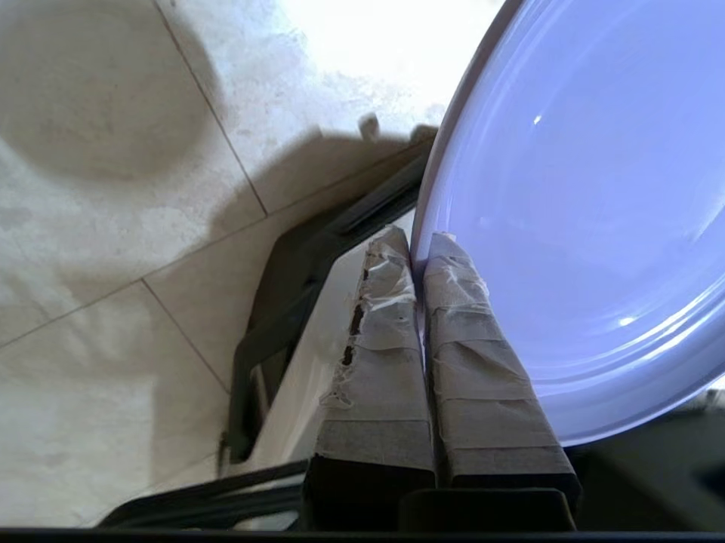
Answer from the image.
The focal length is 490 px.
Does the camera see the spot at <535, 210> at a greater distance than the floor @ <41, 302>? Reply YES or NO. NO.
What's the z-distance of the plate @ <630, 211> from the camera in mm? That's 176 millimetres.
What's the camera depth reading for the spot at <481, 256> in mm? Roughly 163 millimetres.
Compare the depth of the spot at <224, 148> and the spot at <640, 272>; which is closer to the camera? The spot at <640, 272>, by the look of it.
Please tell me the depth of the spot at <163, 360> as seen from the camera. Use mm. I'd say 693 millimetres.
